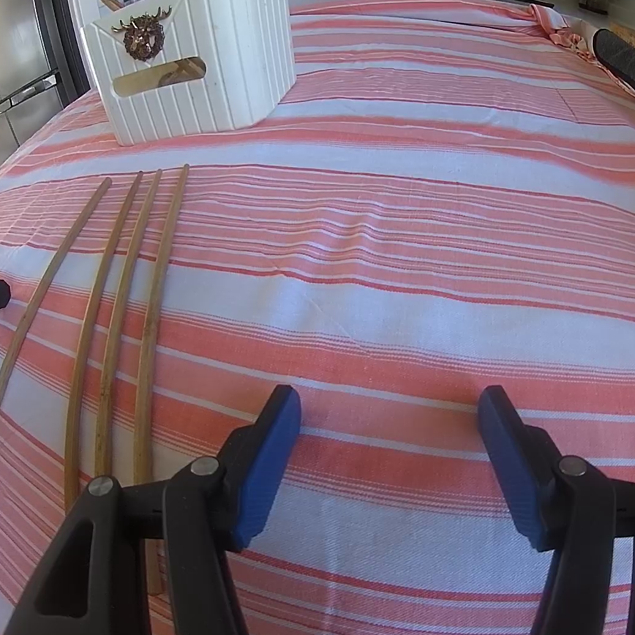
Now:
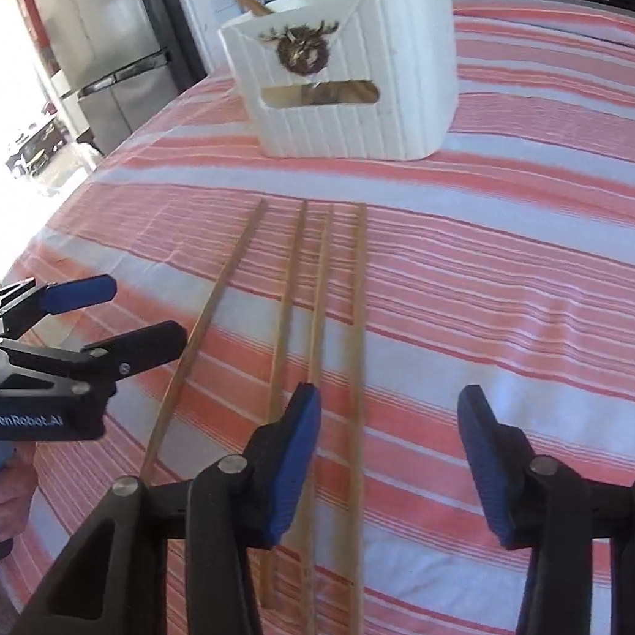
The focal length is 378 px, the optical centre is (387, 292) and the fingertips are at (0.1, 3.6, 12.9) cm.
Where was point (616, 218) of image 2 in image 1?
[435, 147]
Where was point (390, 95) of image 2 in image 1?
[215, 68]
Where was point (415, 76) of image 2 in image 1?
[236, 48]
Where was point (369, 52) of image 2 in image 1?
[196, 31]
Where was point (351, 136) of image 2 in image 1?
[186, 113]
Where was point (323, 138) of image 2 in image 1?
[163, 119]
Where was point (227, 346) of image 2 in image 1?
[59, 299]
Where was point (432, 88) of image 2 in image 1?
[256, 60]
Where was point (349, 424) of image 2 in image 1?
[141, 345]
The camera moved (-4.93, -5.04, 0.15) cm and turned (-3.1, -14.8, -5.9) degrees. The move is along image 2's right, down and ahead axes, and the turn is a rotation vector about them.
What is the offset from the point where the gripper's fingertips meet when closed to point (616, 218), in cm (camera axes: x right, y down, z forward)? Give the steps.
Same point in image 1: (435, 147)
Lens distortion: large, but it mostly cancels out here
With the camera's turn undone = (435, 147) rotated by (3.1, 14.8, 5.9) degrees = (560, 122)
Shift in y = 122 - 218 = -96 px
Pixels from centre = 122 - 292 = -170 px
Depth = (focal length · move down - pixels from centre · move ahead) / shift = (378 · (-5.04) - (-170) · 0.15) / (-96) = (-1905.12 - (-25.5)) / (-96) = -1879.62 / (-96) = 19.6 cm
Right of the camera ≈ 14.0 cm
Down from the camera ≈ -4.5 cm
From the fingertips = (right, down, depth) - fingertips = (14.0, -4.5, 19.6) - (0.1, 3.6, 12.9) = (13.9, -8.1, 6.7) cm
Would the fingertips close on that exact spot? no
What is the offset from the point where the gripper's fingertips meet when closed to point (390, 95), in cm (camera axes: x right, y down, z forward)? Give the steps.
Same point in image 1: (215, 68)
Lens distortion: too large to triangulate
Depth ≈ 22.2 cm
Right of the camera ≈ 0.3 cm
Down from the camera ≈ -12.8 cm
From the fingertips = (right, down, depth) - fingertips = (0.3, -12.8, 22.2) - (0.1, 3.6, 12.9) = (0.2, -16.4, 9.3) cm
Would the fingertips close on that exact spot? no
